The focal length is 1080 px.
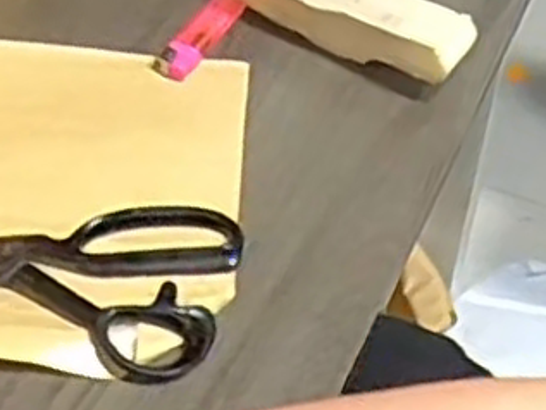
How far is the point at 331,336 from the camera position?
50.6 cm

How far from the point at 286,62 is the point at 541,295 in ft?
2.809

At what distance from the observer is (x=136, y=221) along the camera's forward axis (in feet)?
1.790

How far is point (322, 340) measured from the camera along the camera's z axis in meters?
0.505

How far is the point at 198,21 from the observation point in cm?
66.0

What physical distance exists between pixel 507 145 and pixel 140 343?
1.232 metres

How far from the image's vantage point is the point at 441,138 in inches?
23.40

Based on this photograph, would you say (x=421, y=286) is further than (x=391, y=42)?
Yes

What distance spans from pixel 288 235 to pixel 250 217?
0.022 m

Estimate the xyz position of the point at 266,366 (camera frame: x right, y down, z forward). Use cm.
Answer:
(-0.3, 7.3, 49.7)

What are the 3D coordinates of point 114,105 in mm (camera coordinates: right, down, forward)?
(-90, -56, 608)

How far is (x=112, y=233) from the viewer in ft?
1.777

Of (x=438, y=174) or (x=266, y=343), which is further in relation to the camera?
(x=438, y=174)

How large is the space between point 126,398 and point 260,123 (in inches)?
7.51

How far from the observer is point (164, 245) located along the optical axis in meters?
0.538

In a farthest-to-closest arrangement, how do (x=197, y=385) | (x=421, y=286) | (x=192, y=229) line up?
(x=421, y=286) → (x=192, y=229) → (x=197, y=385)

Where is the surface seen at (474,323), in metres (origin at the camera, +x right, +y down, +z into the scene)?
(0.255, 0.149, 1.395)

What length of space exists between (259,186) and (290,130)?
5.0cm

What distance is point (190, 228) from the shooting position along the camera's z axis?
545 millimetres

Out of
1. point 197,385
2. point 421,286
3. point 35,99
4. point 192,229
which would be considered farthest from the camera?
point 421,286

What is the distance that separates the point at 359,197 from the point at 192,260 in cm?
10.0

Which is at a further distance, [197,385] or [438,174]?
[438,174]

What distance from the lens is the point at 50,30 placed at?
67.9cm
